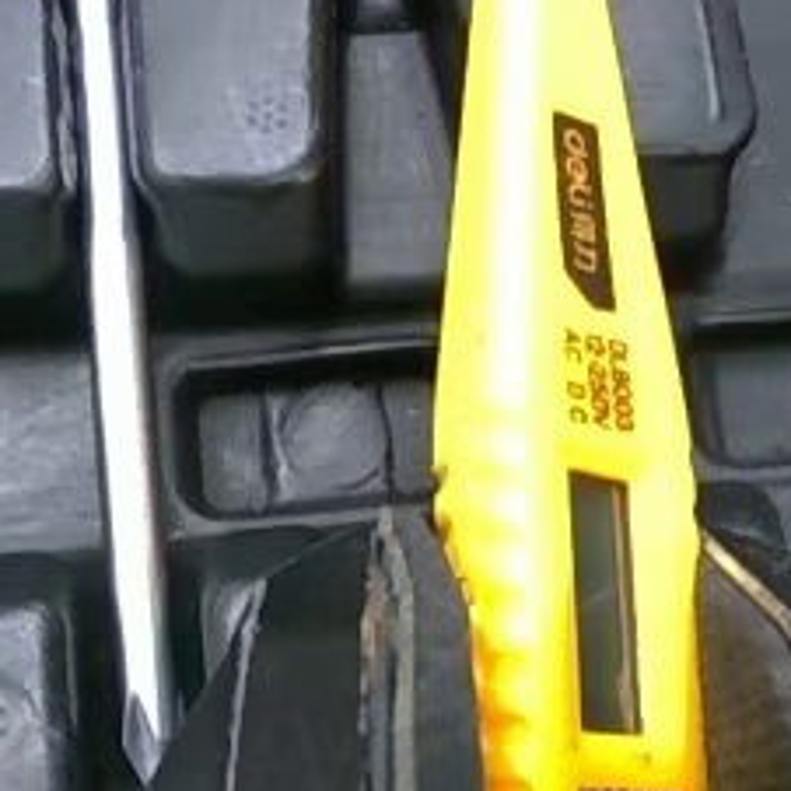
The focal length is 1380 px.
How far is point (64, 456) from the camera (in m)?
0.110
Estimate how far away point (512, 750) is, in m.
0.081
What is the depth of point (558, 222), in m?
0.097
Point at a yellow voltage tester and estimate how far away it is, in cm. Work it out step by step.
Pixel: (565, 477)
Opposite edges: (447, 540), (695, 521)
Size in pixels = sqrt((695 - 447)^2 + (540 - 521)^2) = 249 px
Physical size: about 1.7 cm
Depth = focal length * physical size / size in pixels = 1380 * 1.7 / 249 = 9.4 cm
